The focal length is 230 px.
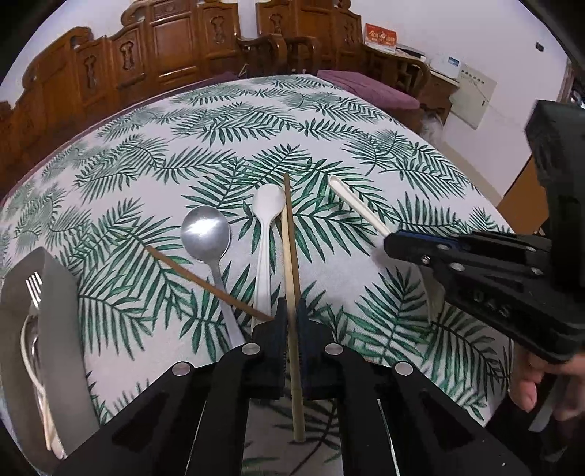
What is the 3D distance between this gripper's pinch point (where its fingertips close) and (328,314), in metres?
0.040

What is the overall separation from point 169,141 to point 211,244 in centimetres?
23.6

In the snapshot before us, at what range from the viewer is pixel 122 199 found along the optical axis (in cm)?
21.2

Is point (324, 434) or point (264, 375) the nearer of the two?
point (264, 375)

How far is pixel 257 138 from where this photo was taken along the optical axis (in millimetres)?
283

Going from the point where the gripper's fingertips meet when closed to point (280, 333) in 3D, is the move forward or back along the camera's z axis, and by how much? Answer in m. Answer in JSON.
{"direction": "back", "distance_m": 0.039}

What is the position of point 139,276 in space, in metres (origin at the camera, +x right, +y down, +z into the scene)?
(-0.133, 0.024, 0.162)

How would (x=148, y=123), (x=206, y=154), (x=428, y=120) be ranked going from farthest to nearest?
(x=428, y=120), (x=148, y=123), (x=206, y=154)

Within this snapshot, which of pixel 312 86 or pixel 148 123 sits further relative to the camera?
pixel 312 86

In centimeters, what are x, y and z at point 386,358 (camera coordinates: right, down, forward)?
(6.9, 7.9, 14.0)

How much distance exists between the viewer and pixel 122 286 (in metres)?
0.155

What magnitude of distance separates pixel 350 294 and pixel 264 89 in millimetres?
489

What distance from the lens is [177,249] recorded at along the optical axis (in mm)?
180

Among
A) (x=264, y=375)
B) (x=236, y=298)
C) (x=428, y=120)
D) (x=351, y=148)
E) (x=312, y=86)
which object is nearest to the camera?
(x=264, y=375)

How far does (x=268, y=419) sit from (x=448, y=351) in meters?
0.150

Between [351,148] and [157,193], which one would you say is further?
[351,148]

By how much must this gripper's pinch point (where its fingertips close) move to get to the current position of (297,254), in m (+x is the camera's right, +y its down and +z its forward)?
(0.005, -0.030, 0.054)

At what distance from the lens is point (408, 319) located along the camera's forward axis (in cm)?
15.7

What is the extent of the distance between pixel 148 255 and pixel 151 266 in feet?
0.042

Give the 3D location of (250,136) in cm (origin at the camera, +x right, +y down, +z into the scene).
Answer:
(-5.9, -16.1, 28.9)

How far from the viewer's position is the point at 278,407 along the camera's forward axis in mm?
119

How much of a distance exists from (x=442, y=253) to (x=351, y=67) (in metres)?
1.542

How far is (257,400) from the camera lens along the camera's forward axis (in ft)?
0.397

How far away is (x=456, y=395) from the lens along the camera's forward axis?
0.117m

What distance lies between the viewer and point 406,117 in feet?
2.818

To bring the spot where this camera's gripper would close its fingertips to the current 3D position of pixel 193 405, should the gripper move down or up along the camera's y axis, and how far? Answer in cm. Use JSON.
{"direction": "down", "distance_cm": 1.8}
